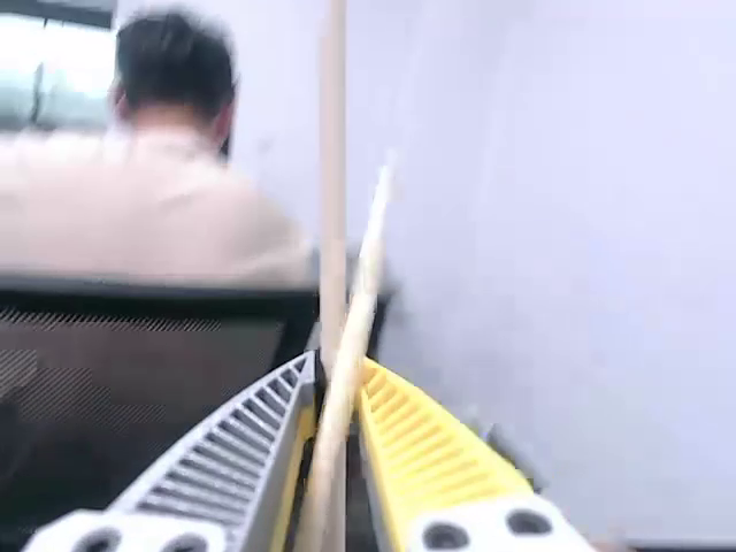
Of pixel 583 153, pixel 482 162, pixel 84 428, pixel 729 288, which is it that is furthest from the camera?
pixel 482 162

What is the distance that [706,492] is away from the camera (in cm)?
96.1

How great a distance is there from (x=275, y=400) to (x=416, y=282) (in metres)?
1.81

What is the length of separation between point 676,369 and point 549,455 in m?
0.50

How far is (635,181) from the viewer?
3.655 feet

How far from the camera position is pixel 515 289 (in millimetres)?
1522

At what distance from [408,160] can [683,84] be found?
0.90 m

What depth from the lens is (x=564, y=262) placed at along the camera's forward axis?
52.50 inches

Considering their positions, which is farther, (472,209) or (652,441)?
(472,209)

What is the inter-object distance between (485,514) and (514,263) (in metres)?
1.52

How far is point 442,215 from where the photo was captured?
69.02 inches

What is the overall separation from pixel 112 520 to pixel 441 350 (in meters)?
1.88

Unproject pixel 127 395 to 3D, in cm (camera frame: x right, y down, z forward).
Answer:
(-22.0, 12.1, 50.7)

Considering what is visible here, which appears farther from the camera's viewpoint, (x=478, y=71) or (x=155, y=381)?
(x=478, y=71)

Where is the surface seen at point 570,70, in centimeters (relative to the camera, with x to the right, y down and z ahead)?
(52.5, -48.3, 127.9)

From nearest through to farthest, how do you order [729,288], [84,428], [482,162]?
1. [84,428]
2. [729,288]
3. [482,162]

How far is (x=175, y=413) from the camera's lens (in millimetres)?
535

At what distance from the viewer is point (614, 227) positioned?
1.17 metres

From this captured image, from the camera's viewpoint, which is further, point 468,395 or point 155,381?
point 468,395

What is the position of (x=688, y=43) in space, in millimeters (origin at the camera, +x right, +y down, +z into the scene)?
(628, -427, 985)

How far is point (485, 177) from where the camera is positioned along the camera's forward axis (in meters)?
1.64

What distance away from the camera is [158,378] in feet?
1.68

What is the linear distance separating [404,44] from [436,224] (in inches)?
23.91
